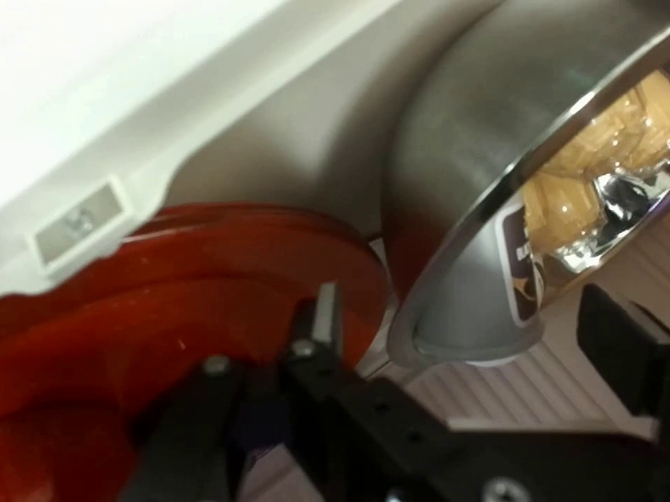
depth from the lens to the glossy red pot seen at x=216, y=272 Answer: The glossy red pot seen at x=216, y=272 sits about 7.3 in away.
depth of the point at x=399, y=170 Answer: The point at x=399, y=170 sits about 6.6 in away.
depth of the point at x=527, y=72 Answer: The point at x=527, y=72 sits about 5.2 in away.
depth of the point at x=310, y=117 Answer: The point at x=310, y=117 sits about 6.7 in away.
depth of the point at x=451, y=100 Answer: The point at x=451, y=100 sits about 6.1 in away.
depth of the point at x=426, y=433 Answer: The point at x=426, y=433 sits about 3.4 in away.
